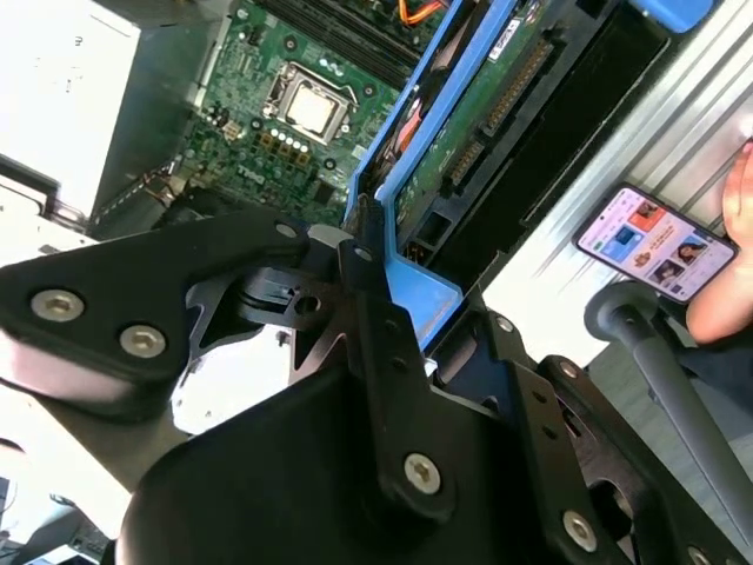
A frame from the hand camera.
Q: Please tell me the depth of the phone as seen from the camera.
A: 46.8 cm.
Q: What's the actual width across the phone?
A: 7.9 cm.
